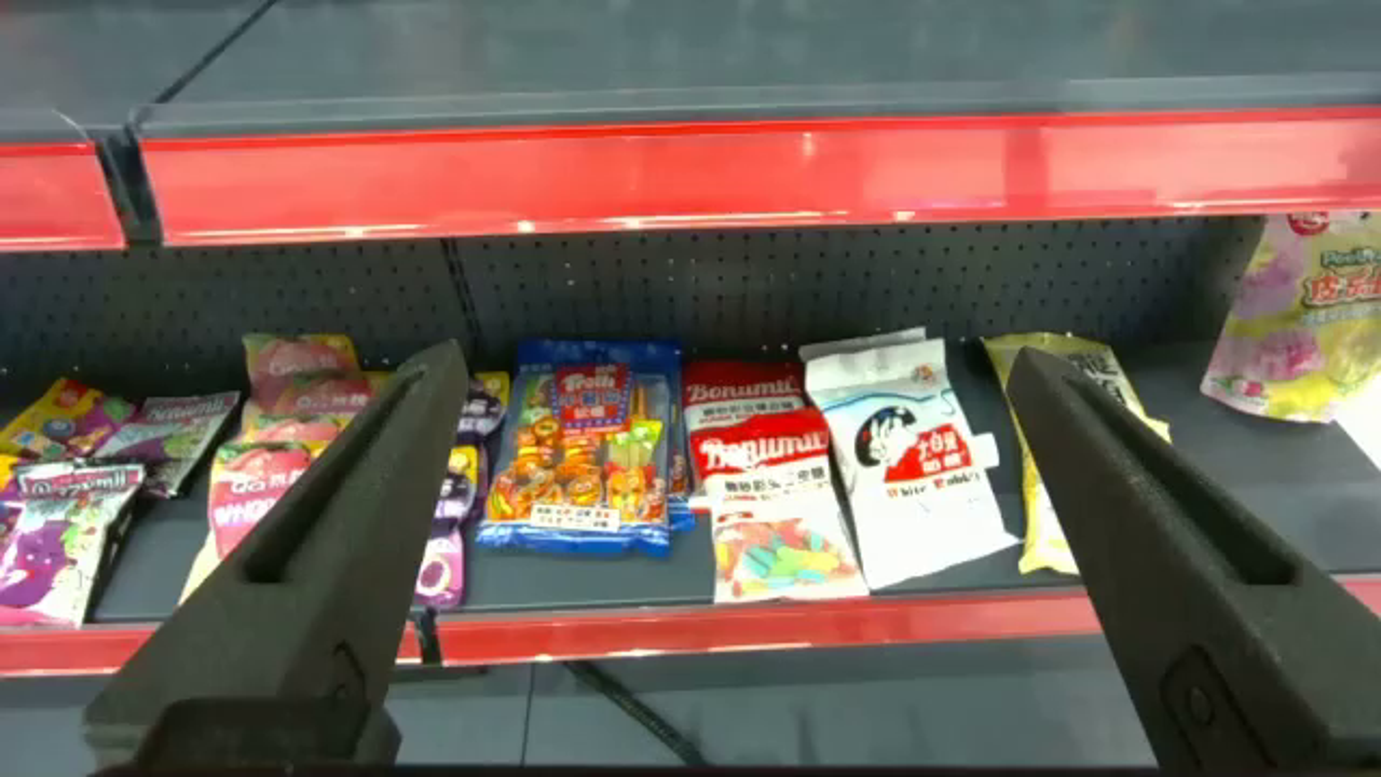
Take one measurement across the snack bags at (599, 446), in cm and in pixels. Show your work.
True size: about 16.3 cm
Endpoints: (498, 442), (673, 449)
Size in the image = sqrt((673 - 498)^2 + (449 - 442)^2) = 175 px
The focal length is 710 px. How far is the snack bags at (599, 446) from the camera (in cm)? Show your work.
Distance = focal length * true size / size in the image = 710 * 16.3 / 175 = 66.1 cm
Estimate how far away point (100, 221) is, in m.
0.283
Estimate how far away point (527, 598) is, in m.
0.582
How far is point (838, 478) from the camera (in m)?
0.641
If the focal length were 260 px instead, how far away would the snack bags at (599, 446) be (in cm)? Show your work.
Distance = focal length * true size / size in the image = 260 * 16.3 / 175 = 24.2 cm
